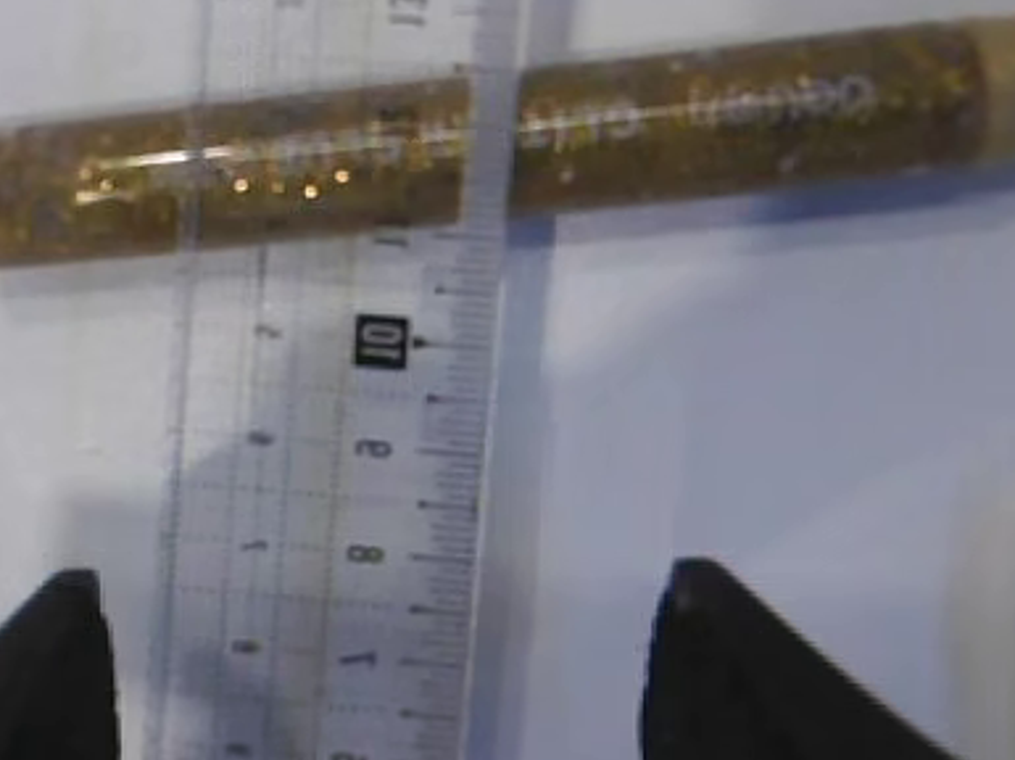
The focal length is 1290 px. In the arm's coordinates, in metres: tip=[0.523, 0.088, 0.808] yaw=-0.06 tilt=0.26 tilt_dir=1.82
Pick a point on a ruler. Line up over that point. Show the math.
Ruler: pixel (357, 410)
Going straight down, the gripper lands at: (373, 600)
Gap right in the picture ≈ -0.002 m
Gap up in the picture ≈ 0.018 m
Picture right, in the arm's axes = (cos(yaw), sin(yaw)) = (cos(-0.06), sin(-0.06)) = (0.998, -0.060)
Picture up, in the arm's axes = (-sin(yaw), cos(yaw)) = (0.060, 0.998)
Move = gap right × picture right + gap up × picture up = -0.002 × (0.998, -0.060) + 0.018 × (0.060, 0.998) = (-0.001, 0.018) m
New position = tip + move = (0.523, 0.088) + (-0.001, 0.018) = (0.522, 0.106) m
Distance to move = √((-0.001)² + 0.018²) = 0.018 m
Lined up before moving (within 0.02 m)? 0.018 < 0.02, so yes
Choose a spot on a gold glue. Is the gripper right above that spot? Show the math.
Gold glue: pixel (460, 143)
Going straight down, the gripper lands at: (373, 600)
Gap right in the picture ≈ 0.007 m
Gap up in the picture ≈ 0.043 m
Picture right, in the arm's axes = (cos(yaw), sin(yaw)) = (cos(-0.06), sin(-0.06)) = (0.998, -0.060)
Picture up, in the arm's axes = (-sin(yaw), cos(yaw)) = (0.060, 0.998)
Move = gap right × picture right + gap up × picture up = 0.007 × (0.998, -0.060) + 0.043 × (0.060, 0.998) = (0.010, 0.042) m
New position = tip + move = (0.523, 0.088) + (0.010, 0.042) = (0.533, 0.130) m
Distance to move = √(0.010² + 0.042²) = 0.043 m
Lined up (within 0.02 m)? 0.043 ≥ 0.02, so no
